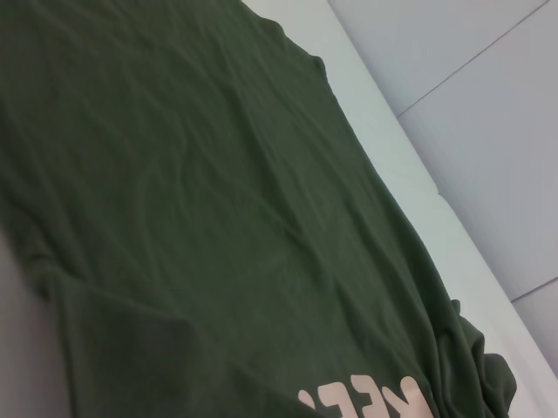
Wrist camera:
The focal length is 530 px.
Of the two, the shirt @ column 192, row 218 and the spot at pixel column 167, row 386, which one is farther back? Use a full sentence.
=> Comparing how far the shirt @ column 192, row 218 and the spot at pixel column 167, row 386 are from the camera, the farther is the shirt @ column 192, row 218.
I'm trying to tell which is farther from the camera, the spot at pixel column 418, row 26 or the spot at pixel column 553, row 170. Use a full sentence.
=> Of the spot at pixel column 418, row 26 and the spot at pixel column 553, row 170, the one sitting further away is the spot at pixel column 418, row 26.
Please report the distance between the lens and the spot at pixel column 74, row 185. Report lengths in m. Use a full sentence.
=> From the lens, the spot at pixel column 74, row 185 is about 0.257 metres away.
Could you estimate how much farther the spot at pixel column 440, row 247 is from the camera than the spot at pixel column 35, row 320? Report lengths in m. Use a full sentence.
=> The range offset of the spot at pixel column 440, row 247 beyond the spot at pixel column 35, row 320 is 0.509 metres.
